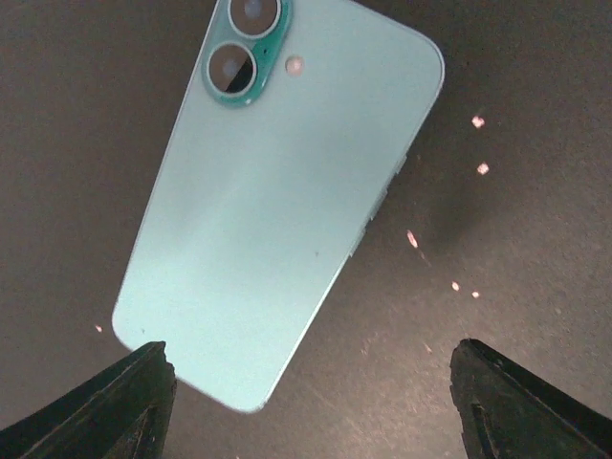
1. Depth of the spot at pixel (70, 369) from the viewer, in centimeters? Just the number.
17.3
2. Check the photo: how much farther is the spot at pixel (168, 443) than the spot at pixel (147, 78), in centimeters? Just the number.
4.1
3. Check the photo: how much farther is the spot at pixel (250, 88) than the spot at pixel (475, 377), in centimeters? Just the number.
3.1
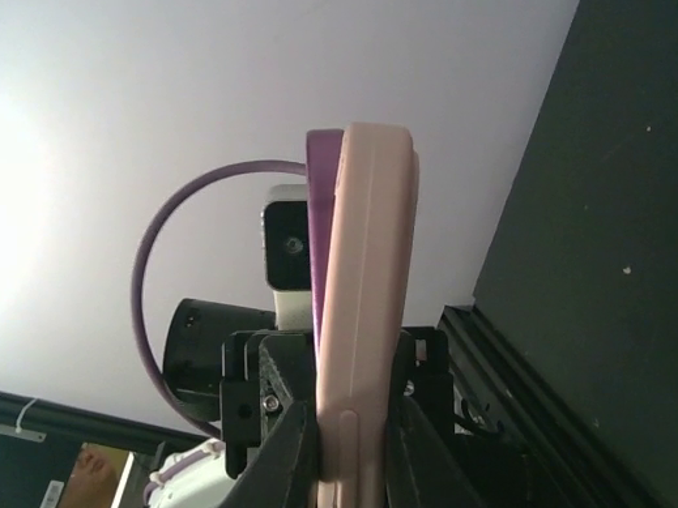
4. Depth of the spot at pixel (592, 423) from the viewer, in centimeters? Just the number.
37.2
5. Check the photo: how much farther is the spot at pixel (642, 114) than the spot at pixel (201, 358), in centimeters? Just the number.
12.0
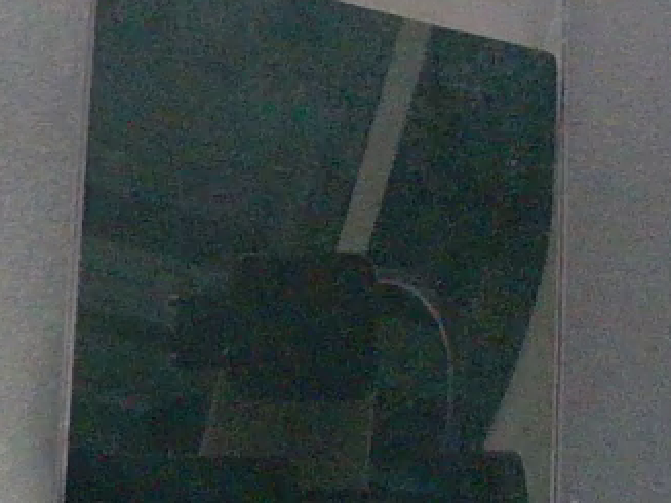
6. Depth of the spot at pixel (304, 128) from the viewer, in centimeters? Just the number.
12.9
